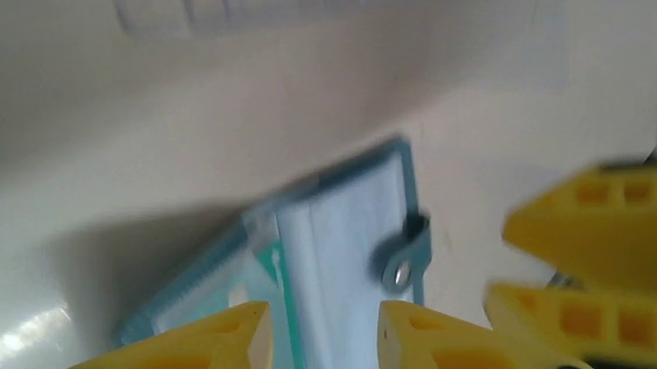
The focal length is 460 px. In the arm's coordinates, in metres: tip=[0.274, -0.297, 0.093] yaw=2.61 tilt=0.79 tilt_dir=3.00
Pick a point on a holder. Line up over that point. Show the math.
Holder: at (340, 247)
Where the gripper would land: (165, 231)
Offset right in the picture ≈ 0.073 m
Offset up in the picture ≈ -0.023 m
Picture right, in the arm's axes = (cos(yaw), sin(yaw)) = (cos(2.61), sin(2.61)) = (-0.862, 0.507)
Picture up, in the arm's axes = (-sin(yaw), cos(yaw)) = (-0.507, -0.862)
Move = offset right × picture right + offset up × picture up = 0.073 × (-0.862, 0.507) + (-0.023) × (-0.507, -0.862) = (-0.051, 0.057) m
New position = tip + move = (0.274, -0.297) + (-0.051, 0.057) = (0.223, -0.240) m
Length of the move = √((-0.051)² + 0.057²) = 0.076 m
Lined up already (within 0.02 m)? 0.076 ≥ 0.02, so no
